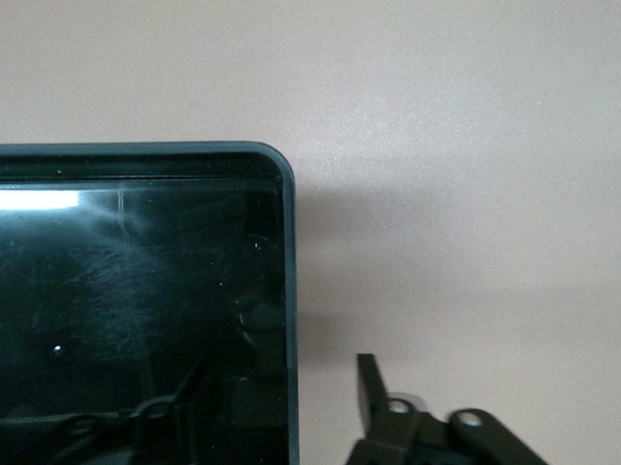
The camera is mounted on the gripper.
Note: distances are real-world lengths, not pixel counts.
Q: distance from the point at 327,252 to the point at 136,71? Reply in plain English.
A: That's roughly 15.6 cm.
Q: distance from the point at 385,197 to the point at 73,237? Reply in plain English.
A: That's roughly 18.4 cm.
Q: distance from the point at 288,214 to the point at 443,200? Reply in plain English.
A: That's roughly 12.4 cm.
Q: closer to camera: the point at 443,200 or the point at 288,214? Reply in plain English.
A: Closer: the point at 288,214
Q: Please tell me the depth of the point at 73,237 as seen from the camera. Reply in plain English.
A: I'd say 22.0 cm.
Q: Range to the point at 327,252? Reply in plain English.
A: About 23.4 cm from the camera.
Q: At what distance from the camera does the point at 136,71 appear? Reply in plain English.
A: It's 22.4 cm away.
